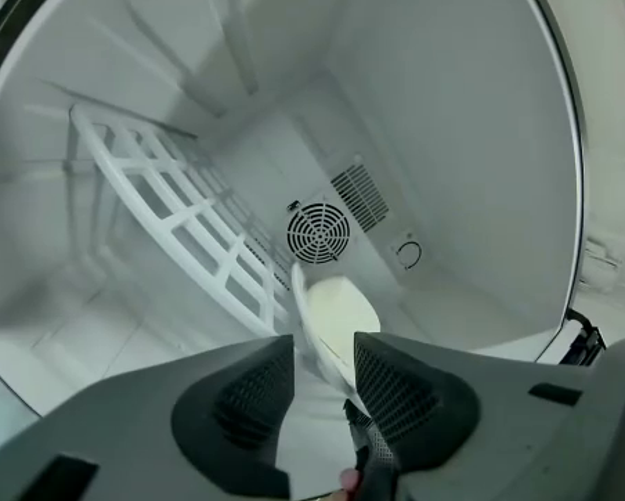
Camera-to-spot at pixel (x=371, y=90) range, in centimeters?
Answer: 16.1
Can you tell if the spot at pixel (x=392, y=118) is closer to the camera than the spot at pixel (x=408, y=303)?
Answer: Yes
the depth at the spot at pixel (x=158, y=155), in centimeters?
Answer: 10.1
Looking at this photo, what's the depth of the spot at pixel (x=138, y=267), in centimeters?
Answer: 23.5
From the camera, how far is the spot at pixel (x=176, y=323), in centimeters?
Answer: 26.4
